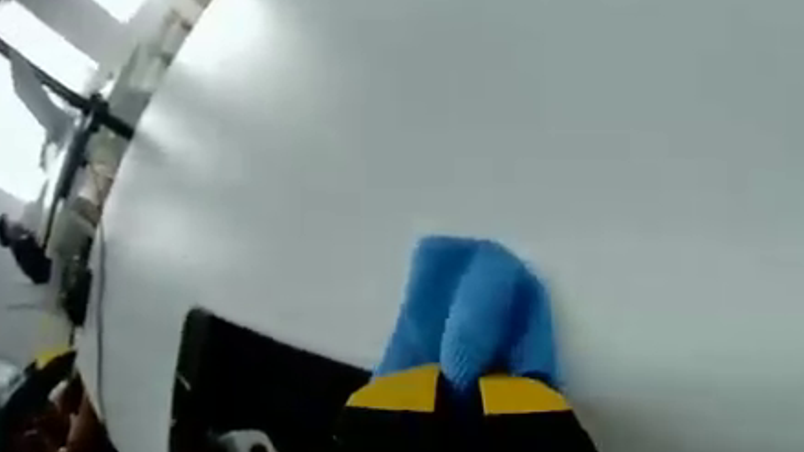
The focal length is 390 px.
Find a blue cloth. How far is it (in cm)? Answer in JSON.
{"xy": [475, 315], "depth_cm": 10.8}
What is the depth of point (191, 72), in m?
0.468
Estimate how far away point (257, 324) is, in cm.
18.9
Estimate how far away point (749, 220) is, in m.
0.105
